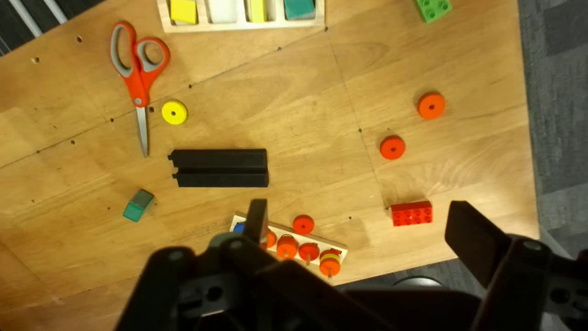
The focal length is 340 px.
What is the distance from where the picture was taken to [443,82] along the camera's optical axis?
0.474 m

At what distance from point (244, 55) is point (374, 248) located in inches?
15.95

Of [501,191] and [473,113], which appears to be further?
[501,191]

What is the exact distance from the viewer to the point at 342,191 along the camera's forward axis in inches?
22.43

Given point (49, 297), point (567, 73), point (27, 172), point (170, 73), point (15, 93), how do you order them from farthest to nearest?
point (567, 73), point (49, 297), point (27, 172), point (15, 93), point (170, 73)

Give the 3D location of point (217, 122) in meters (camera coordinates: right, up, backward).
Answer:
(-0.122, 0.069, -0.525)

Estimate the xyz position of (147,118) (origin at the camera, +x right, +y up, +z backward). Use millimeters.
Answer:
(-232, 77, -529)

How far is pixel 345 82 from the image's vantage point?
48.2 cm

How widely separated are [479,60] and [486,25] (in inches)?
1.78

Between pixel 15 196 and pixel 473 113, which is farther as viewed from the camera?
pixel 15 196

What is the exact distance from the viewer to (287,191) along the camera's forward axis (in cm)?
57.8

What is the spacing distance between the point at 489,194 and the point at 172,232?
56.6cm

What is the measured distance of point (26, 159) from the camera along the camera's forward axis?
0.583m

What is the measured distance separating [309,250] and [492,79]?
39.9 cm

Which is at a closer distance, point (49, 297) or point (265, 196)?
point (265, 196)

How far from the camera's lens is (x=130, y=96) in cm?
51.4

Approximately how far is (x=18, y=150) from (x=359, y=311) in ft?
2.296

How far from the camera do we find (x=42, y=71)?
50.6 centimetres

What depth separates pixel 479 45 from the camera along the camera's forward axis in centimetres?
44.8

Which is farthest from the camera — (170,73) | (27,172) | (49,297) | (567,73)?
(567,73)

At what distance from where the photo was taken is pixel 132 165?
57.4 centimetres

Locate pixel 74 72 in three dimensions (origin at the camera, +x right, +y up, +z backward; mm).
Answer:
(-329, 141, -503)

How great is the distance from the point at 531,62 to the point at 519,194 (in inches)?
41.14
